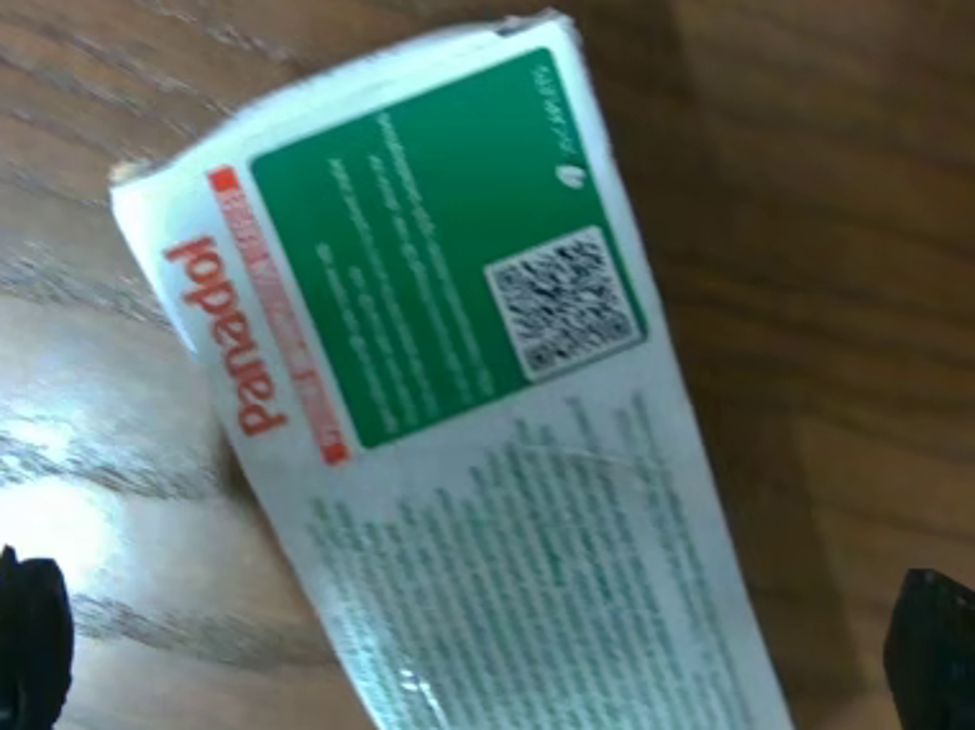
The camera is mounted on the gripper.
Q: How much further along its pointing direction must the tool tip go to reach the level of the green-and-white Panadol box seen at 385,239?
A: 1.4 centimeters
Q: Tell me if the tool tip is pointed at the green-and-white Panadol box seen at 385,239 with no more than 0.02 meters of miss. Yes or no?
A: No
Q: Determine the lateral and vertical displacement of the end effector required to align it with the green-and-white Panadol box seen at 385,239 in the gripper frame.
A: Left 1.0 centimeters and up 4.3 centimeters
